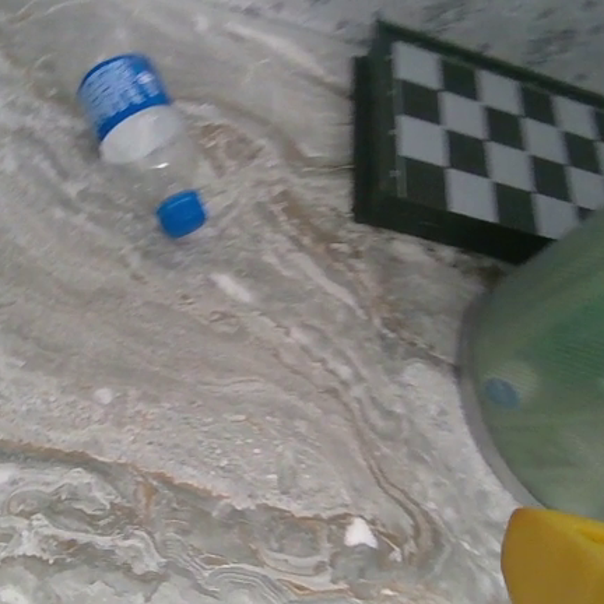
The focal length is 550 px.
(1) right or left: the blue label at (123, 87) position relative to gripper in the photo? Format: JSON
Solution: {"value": "left"}
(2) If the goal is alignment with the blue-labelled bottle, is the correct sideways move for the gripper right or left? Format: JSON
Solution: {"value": "left"}
